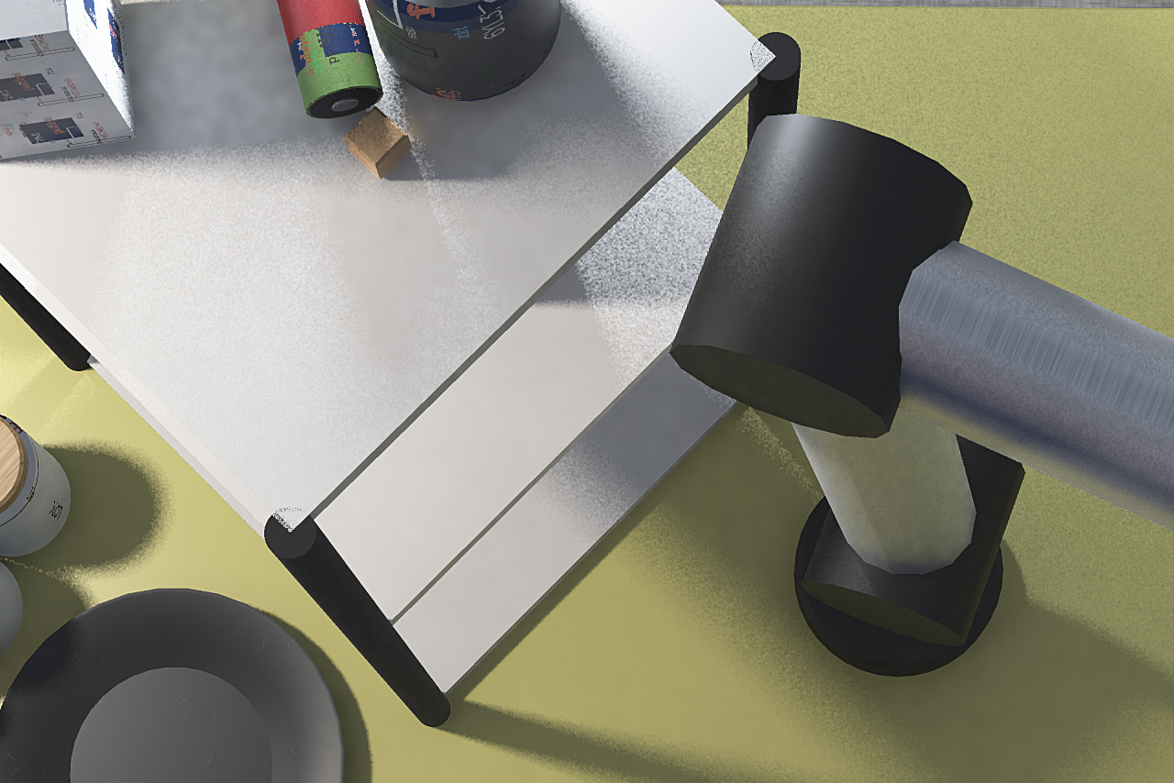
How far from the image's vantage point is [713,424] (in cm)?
179.9

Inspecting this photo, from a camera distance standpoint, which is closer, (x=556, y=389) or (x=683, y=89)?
(x=683, y=89)

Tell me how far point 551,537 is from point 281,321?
1.990 ft

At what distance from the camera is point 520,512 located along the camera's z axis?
1791 millimetres

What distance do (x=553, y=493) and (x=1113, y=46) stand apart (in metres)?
0.459

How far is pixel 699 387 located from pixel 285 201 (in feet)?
2.058

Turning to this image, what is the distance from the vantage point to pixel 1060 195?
6.021 ft

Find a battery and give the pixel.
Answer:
(331, 56)

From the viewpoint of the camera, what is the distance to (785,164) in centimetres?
117.3

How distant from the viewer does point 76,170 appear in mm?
1219

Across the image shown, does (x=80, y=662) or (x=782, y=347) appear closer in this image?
(x=782, y=347)

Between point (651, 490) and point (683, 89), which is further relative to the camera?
point (651, 490)

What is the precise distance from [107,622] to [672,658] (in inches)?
13.62

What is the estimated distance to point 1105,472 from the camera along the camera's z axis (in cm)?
117.9

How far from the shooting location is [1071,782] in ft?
5.753

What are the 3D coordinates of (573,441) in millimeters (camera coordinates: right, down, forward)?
(-7, 26, 1496)

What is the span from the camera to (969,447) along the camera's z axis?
5.211ft

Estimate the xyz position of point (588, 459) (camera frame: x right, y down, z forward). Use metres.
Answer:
(0.001, 0.042, 1.797)
